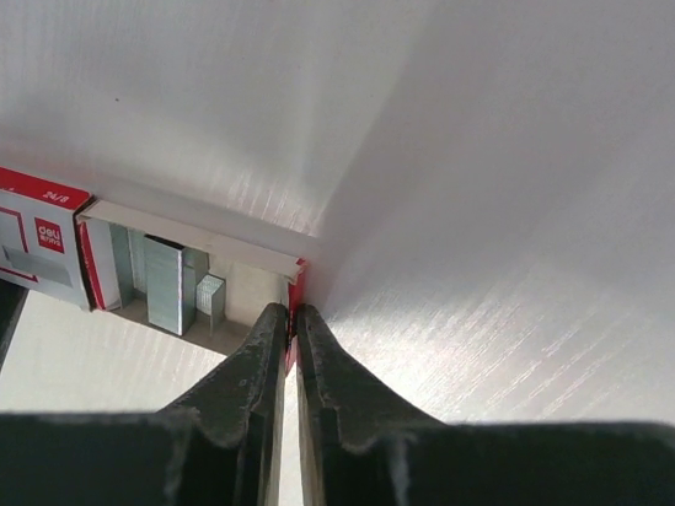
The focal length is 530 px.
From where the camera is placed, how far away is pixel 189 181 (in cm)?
13.8

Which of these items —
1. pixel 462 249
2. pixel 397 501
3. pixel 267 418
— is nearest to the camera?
pixel 397 501

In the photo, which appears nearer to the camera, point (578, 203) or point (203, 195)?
point (578, 203)

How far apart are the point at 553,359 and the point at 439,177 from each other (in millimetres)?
54

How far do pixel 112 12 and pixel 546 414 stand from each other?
0.480ft

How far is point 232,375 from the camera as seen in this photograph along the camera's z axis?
92 mm

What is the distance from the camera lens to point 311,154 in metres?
0.121

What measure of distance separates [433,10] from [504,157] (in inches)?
1.24

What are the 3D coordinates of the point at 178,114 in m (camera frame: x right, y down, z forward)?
(-0.039, -0.034, 0.127)

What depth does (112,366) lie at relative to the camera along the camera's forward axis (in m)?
0.202

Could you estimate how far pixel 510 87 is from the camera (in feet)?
0.329

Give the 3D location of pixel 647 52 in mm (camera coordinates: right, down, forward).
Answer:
(51, -33, 91)

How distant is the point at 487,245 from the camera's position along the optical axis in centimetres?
12.0

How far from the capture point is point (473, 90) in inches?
4.04

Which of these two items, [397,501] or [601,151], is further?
[601,151]

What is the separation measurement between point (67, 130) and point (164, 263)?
0.046m

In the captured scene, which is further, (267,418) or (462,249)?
(462,249)

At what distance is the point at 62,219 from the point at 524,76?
0.125m

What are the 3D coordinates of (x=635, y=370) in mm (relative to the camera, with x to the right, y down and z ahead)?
(67, 27, 125)

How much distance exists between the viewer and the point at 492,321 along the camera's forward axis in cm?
13.1

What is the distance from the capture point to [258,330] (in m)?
0.118

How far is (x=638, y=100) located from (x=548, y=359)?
6.4 centimetres

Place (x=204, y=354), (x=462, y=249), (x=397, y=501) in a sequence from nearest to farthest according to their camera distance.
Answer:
(x=397, y=501) → (x=462, y=249) → (x=204, y=354)
